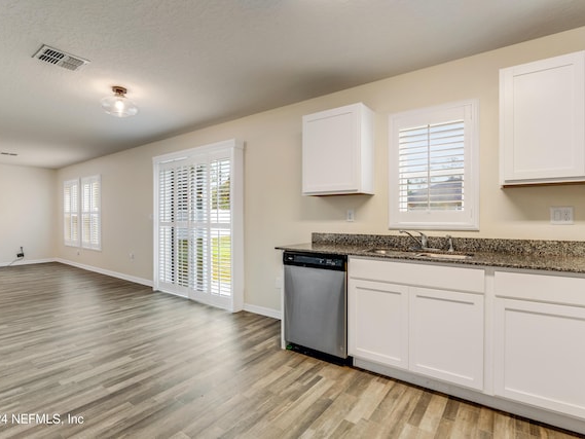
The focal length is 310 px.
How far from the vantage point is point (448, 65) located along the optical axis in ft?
8.68

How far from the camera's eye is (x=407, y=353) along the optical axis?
226 centimetres

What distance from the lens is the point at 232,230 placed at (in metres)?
4.07

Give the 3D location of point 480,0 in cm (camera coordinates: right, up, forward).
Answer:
(116, 134, 190)

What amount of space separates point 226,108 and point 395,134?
205 cm

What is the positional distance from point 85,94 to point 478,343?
165 inches

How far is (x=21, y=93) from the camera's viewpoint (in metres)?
3.33

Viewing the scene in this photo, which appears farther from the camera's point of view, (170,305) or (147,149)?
(147,149)

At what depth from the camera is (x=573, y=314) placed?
67.5 inches

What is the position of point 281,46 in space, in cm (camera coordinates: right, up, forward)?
(-8, 133, 243)

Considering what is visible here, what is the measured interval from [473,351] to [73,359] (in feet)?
10.4

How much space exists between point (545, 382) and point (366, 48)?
2.55 m

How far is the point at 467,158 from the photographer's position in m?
2.53

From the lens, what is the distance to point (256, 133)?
403cm

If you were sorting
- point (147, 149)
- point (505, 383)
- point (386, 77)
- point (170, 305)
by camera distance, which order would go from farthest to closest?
point (147, 149), point (170, 305), point (386, 77), point (505, 383)

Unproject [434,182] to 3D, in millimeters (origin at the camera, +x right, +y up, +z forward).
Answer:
(1220, 318, 2671)

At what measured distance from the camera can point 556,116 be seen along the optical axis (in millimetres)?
1973

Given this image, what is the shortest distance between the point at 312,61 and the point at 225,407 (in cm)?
270

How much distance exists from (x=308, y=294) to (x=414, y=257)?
3.21ft

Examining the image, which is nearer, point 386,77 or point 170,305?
point 386,77

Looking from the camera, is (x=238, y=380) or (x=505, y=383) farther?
(x=238, y=380)

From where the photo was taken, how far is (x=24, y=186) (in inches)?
315

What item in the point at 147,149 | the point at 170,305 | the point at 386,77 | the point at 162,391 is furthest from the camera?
the point at 147,149
